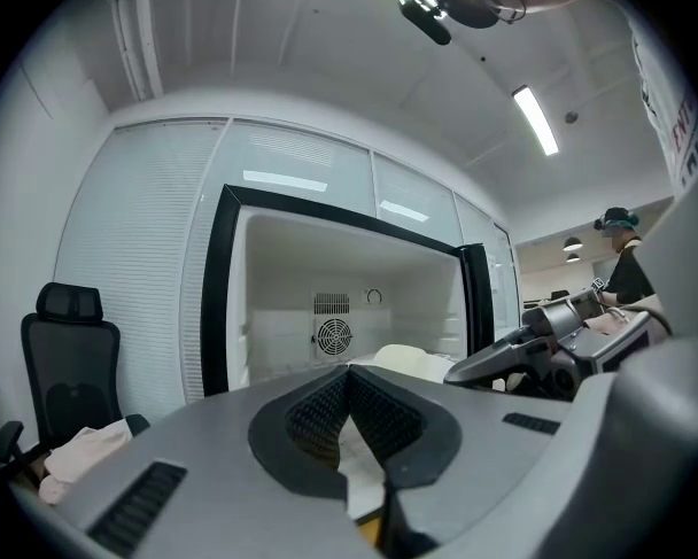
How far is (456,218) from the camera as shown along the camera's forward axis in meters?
1.60

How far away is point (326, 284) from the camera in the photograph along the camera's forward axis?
1.256 feet

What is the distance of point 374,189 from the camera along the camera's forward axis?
116.6 cm

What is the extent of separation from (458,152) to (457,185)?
82.5cm

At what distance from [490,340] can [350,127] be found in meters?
1.72

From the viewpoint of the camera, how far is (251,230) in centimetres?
15.2

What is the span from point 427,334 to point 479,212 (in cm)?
250.2

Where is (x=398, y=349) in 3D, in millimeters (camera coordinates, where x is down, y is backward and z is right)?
(81, -188, 58)

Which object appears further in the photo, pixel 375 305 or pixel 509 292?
pixel 509 292

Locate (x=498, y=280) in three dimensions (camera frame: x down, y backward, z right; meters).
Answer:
(0.009, -1.971, 2.081)

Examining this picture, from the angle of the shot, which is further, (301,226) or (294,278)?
(294,278)

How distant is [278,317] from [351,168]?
1203 mm

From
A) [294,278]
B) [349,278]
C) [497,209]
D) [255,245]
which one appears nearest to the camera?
[255,245]

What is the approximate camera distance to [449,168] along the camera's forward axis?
5.930ft

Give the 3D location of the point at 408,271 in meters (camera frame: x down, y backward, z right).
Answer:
(-0.017, -0.359, 0.126)

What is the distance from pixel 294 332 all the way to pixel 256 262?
16.7 cm

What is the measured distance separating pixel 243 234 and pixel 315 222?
0.228 feet

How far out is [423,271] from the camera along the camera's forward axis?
358mm

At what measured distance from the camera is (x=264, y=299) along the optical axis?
1.019 ft

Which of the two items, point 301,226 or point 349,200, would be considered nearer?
point 301,226

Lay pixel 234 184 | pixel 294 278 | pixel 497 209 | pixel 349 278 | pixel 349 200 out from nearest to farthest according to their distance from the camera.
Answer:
pixel 294 278, pixel 349 278, pixel 234 184, pixel 349 200, pixel 497 209

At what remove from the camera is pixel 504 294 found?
203.6cm

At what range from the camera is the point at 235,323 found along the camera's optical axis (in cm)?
12.1
